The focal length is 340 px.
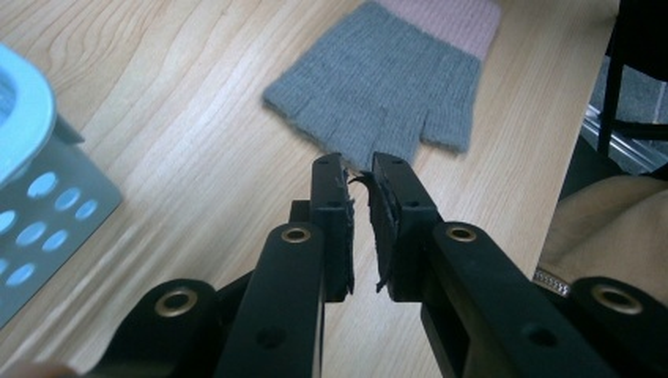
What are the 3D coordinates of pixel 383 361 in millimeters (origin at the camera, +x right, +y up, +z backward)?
(23, -81, -159)

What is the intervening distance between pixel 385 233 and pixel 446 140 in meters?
0.126

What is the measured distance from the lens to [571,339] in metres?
0.049

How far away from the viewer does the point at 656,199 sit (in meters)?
0.233

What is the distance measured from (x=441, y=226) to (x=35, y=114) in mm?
102

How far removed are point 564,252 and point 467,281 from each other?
0.669 ft

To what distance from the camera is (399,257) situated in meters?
0.084

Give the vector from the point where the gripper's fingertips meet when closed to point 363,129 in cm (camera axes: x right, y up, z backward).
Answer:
(1.1, 2.8, -8.3)

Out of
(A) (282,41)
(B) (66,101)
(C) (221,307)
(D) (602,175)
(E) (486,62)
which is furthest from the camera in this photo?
(D) (602,175)

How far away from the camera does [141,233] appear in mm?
156

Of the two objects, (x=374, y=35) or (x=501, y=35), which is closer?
(x=374, y=35)

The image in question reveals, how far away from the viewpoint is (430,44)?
0.722 feet

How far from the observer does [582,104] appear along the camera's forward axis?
241mm

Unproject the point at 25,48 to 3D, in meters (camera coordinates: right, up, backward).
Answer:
(-0.158, 0.072, -0.174)

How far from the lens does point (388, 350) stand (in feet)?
0.530

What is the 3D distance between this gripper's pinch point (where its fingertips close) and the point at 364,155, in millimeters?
79

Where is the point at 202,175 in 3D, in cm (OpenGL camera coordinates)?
(-6.6, 0.7, -17.1)

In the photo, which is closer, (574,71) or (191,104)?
(191,104)

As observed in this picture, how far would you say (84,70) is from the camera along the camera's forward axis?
6.95 inches

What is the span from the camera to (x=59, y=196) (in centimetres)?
11.6

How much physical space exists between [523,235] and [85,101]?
24.7 cm

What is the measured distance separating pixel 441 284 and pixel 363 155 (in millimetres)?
120

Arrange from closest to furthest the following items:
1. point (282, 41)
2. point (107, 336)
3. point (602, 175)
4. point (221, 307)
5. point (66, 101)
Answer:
point (221, 307) < point (107, 336) < point (66, 101) < point (282, 41) < point (602, 175)

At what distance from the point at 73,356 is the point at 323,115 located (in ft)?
0.509

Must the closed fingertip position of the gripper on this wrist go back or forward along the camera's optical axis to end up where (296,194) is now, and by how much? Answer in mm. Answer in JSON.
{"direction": "forward", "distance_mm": 70}

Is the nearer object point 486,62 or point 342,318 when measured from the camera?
point 342,318

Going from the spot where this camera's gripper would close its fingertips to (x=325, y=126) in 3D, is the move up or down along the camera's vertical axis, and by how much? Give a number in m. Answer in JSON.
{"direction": "up", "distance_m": 0.029}
